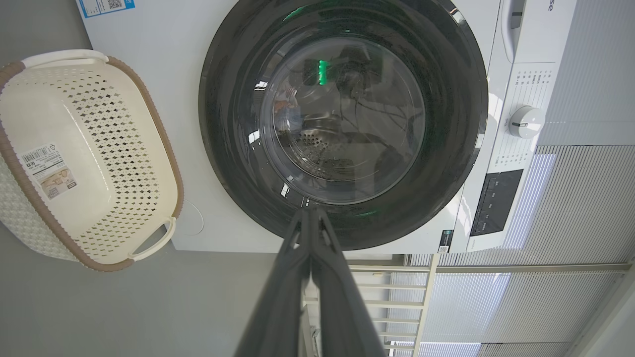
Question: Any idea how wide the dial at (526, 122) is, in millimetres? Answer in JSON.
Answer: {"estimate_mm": 49}

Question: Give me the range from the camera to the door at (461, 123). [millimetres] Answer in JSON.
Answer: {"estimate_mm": 374}

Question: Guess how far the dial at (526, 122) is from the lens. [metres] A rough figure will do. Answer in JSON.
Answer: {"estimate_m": 0.37}

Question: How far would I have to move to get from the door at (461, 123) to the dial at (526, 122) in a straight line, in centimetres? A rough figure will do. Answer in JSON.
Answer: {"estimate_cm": 10}

